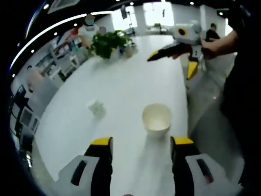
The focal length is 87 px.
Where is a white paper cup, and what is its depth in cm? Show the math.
Location: (156, 118)
Edges: (143, 120), (171, 120)
Size in pixels = 171 - 143 = 28 px
True size: about 6.5 cm
Distance = focal length * true size / size in pixels = 87 * 6.5 / 28 = 20.2 cm
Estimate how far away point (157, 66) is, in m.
0.531
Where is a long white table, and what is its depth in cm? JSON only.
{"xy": [122, 82], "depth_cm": 48.4}
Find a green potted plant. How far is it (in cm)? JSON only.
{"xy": [108, 43], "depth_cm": 53.8}
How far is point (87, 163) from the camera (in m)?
0.050
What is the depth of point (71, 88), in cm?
59.9
